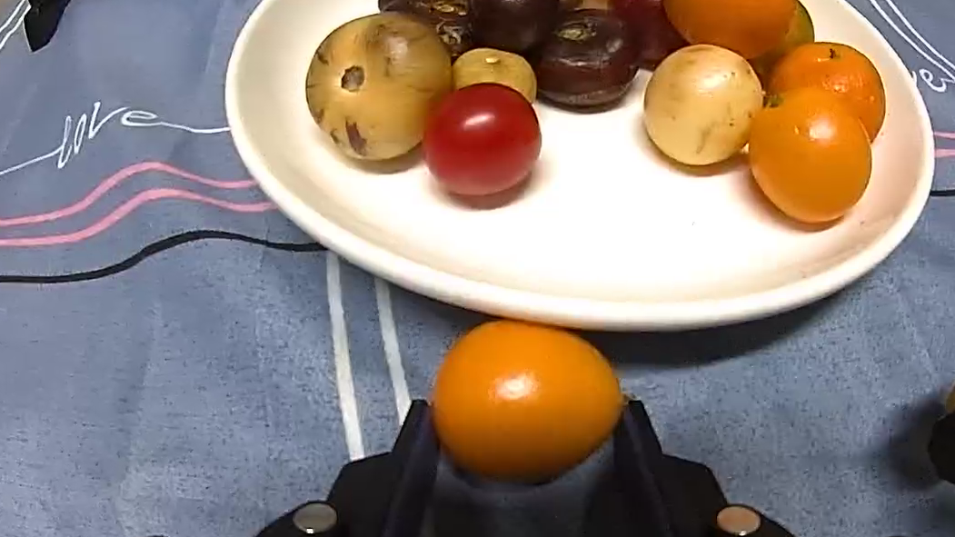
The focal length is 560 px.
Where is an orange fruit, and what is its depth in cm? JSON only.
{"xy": [526, 398], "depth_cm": 10.3}
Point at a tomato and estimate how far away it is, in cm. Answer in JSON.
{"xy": [481, 135], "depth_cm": 14.4}
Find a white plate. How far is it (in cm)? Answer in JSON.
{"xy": [617, 238], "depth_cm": 15.6}
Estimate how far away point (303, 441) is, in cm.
12.1
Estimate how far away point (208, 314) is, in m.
0.137
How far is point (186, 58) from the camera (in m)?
0.214
